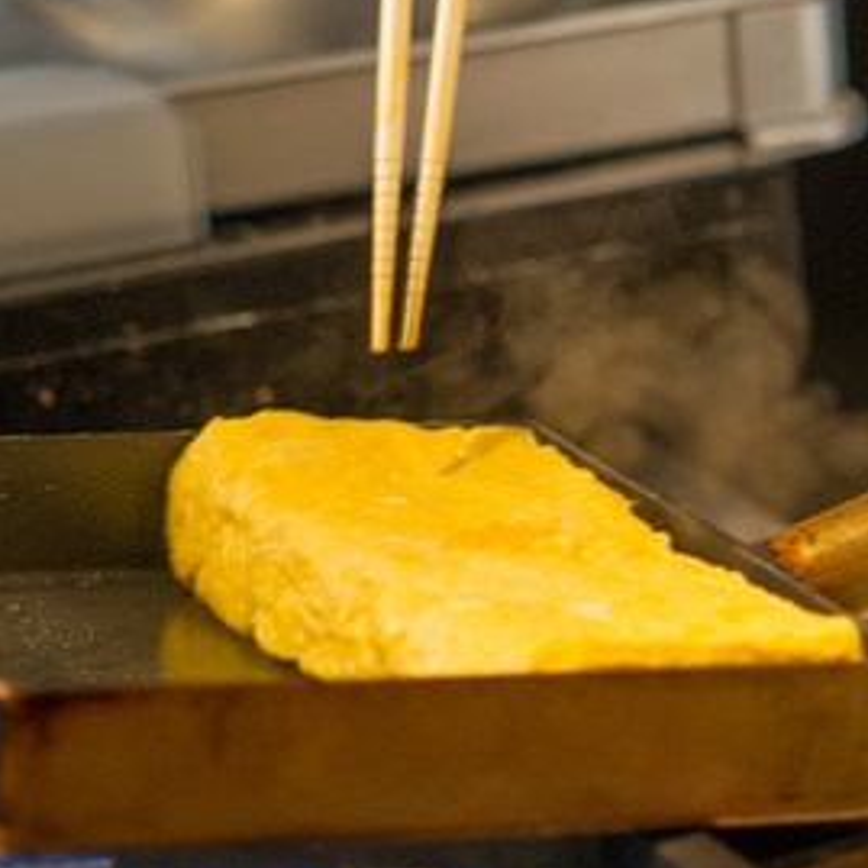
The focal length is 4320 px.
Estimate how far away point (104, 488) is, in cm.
100.6
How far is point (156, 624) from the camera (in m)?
0.98
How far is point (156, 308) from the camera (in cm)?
126.1
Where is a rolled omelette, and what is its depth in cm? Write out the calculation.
Location: (450, 559)
Opposite edges: (172, 501), (856, 637)
Size in pixels = √((856 − 172)² + (637 − 501)²) = 697 px
True size ≈ 15.4 cm
Depth = focal length × true size ÷ size in pixels = 4320 × 15.4 ÷ 697 = 95.4 cm
